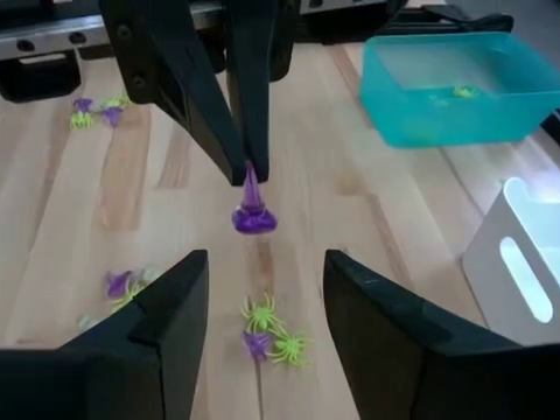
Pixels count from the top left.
**Which side of the white bin @ (x=539, y=254) would you tap to send it toward the middle of the picture, left or right?**
Right

**Is the pixel column number of the white bin @ (x=539, y=254) higher than that of the image's centre column?**
Yes

